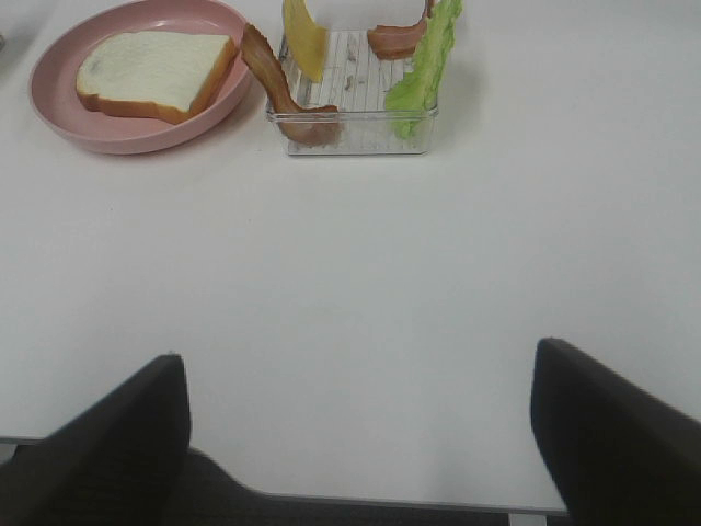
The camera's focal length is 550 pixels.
In a horizontally flipped, selfie-style version of this photo, is the crust on the left or right?
right
If we cropped this photo down to only its right half, would the crust still be in it?
no
Assuming x increases rightward, does the plate at column 93, row 130 have a smaller x-coordinate than the image's centre pixel?
yes
In a right-to-left scan of the image, is the plate at column 93, row 130 met before or after the midpoint?
after
